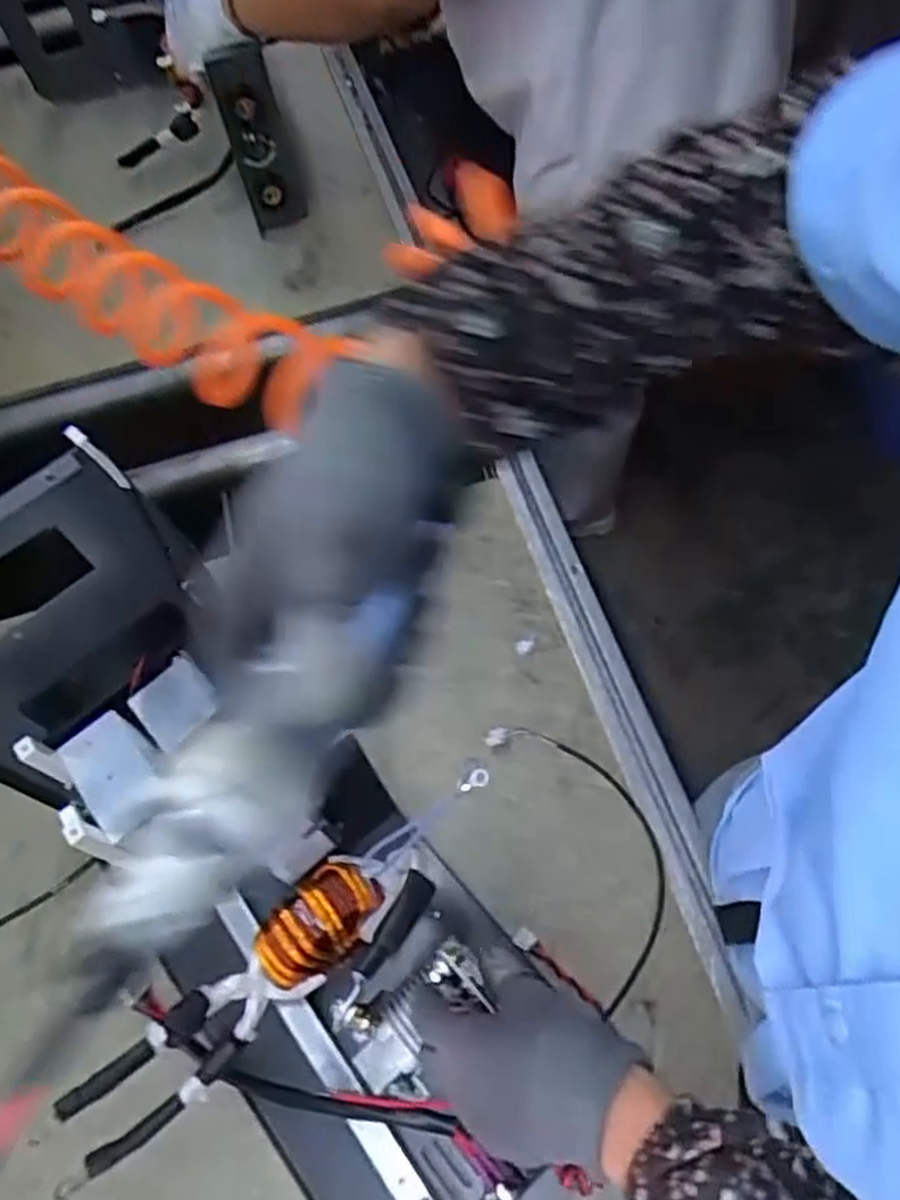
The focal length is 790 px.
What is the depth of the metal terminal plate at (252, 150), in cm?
91.2
